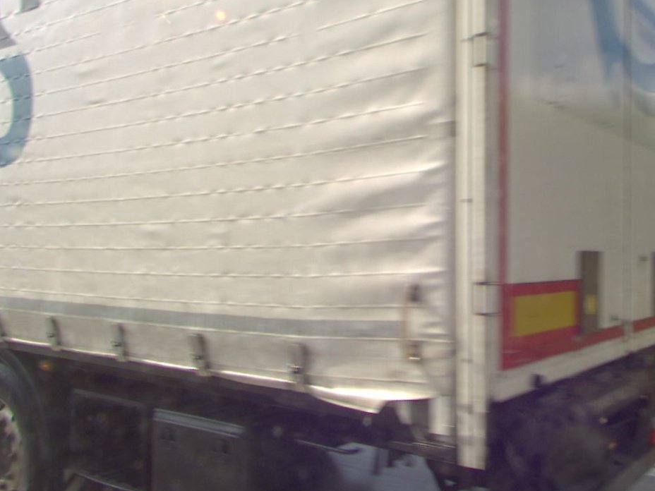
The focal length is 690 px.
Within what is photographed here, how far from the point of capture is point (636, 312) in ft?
7.67

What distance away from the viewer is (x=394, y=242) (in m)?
2.16

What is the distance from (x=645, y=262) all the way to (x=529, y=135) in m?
0.79

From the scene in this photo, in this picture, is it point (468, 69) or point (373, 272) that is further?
point (373, 272)

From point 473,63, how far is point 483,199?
1.26 ft

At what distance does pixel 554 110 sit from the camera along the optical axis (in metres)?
1.77

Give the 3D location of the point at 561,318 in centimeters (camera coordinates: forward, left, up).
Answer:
(192, -67, -20)

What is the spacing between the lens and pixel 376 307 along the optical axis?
220 cm

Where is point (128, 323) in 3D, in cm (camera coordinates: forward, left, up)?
(305, 81, -31)

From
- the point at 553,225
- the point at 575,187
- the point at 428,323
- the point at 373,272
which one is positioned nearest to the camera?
the point at 553,225

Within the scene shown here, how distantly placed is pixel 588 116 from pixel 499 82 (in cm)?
28

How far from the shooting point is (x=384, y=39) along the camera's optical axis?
2.19m

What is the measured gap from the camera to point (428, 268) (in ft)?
6.84

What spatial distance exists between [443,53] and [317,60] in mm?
497

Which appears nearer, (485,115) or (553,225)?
(553,225)

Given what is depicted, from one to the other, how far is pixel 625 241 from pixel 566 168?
1.72 feet

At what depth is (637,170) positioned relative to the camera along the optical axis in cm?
243

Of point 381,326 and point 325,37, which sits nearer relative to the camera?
point 381,326

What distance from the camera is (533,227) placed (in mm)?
1840

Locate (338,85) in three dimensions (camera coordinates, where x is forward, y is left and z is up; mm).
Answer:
(2322, -42, 511)

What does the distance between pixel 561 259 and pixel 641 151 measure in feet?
2.57

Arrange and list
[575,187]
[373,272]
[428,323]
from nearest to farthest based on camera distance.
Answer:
[575,187]
[428,323]
[373,272]

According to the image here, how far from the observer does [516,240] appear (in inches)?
73.8
